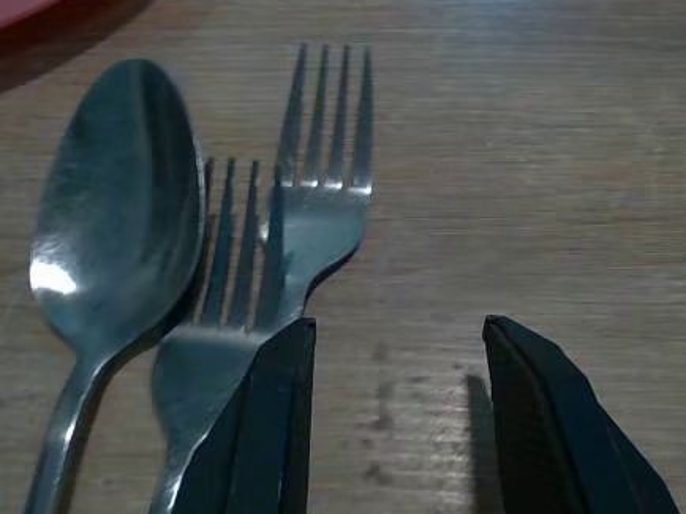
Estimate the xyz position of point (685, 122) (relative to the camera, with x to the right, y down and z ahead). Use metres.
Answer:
(0.078, -0.031, 0.147)

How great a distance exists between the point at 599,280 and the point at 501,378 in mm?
43

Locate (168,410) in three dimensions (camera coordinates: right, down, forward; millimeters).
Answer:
(-32, 28, 115)

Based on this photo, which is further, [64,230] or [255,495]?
[64,230]

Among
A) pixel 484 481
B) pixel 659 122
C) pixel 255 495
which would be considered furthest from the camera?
pixel 659 122

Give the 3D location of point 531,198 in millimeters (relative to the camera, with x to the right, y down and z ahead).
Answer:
(41, -13, 139)

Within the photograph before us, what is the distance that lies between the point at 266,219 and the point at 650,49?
0.104 m

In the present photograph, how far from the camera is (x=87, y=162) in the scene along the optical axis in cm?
13.6

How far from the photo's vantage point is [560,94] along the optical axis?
15.3cm

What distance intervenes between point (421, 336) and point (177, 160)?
6.3 centimetres

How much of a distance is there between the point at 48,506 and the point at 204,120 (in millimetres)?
89

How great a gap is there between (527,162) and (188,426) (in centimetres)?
9.1

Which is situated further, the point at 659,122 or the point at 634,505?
the point at 659,122

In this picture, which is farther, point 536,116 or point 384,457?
point 536,116

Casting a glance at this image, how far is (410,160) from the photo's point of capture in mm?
145

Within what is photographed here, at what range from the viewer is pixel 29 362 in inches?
4.81

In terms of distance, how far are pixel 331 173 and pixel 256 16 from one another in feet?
0.190

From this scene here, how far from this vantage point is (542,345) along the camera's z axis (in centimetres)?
9.4

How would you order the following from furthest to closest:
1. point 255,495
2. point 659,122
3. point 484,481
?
point 659,122
point 484,481
point 255,495

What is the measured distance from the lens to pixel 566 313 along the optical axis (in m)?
0.124

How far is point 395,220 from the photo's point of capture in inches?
5.41

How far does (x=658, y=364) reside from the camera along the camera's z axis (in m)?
0.119

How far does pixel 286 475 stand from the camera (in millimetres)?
71
